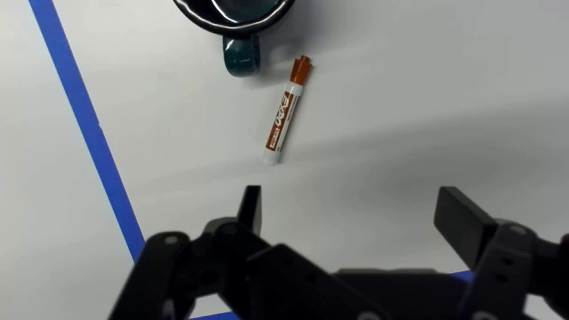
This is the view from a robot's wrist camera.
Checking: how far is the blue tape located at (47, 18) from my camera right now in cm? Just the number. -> 34
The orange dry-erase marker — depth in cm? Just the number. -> 34
